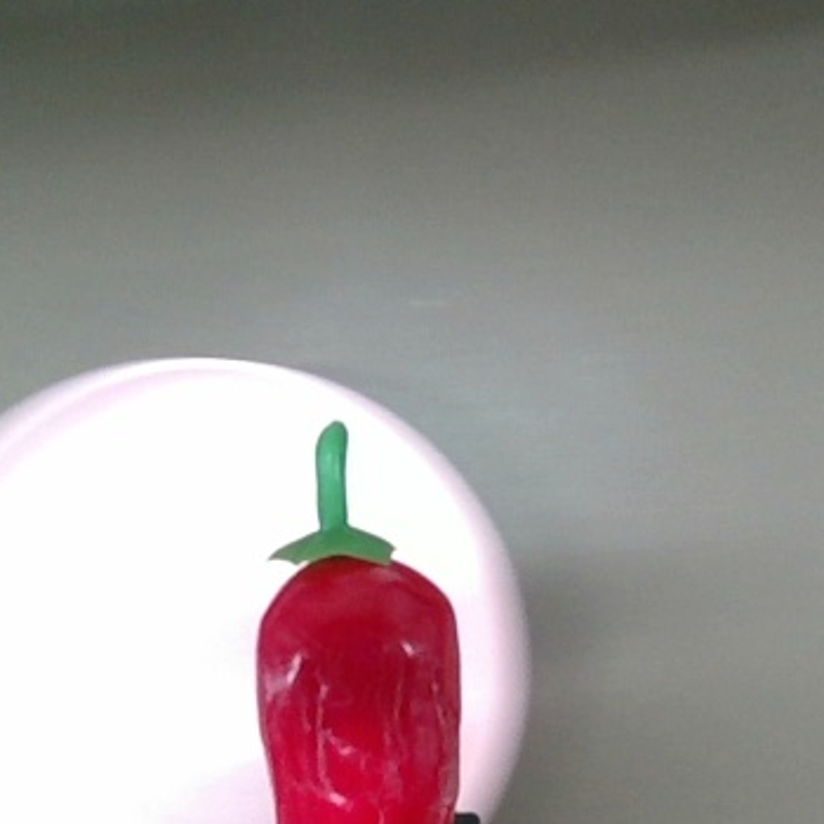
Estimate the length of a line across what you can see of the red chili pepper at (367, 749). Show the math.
Physical span ≈ 2.8 cm
Edges: (267, 749), (457, 749)
Apparent span = 457 − 267 = 190 px
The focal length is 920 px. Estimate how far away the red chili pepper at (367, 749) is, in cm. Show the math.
Distance from the camera = focal length × physical span ÷ apparent span = 920 × 2.8 ÷ 190 = 13.6 cm
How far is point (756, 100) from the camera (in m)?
0.33
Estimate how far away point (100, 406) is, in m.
0.30
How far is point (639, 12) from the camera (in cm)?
32.8
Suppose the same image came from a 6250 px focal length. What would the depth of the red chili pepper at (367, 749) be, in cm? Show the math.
Distance from the camera = focal length × physical span ÷ apparent span = 6250 × 2.8 ÷ 190 = 92.1 cm
